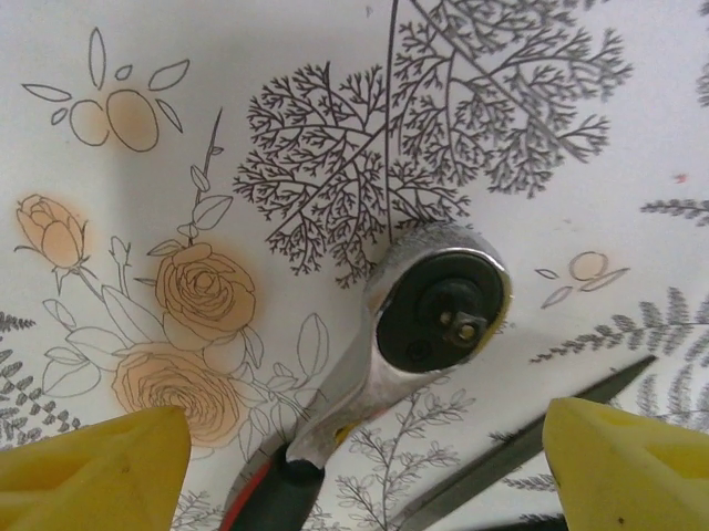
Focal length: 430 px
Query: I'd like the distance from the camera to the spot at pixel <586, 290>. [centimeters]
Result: 9.6
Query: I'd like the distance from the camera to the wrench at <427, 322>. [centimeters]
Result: 8.3
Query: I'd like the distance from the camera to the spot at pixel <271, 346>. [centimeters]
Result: 11.4
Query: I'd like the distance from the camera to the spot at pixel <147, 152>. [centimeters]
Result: 9.3
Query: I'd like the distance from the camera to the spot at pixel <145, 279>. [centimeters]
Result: 10.9
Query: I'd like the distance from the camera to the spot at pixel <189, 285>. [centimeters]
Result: 10.8
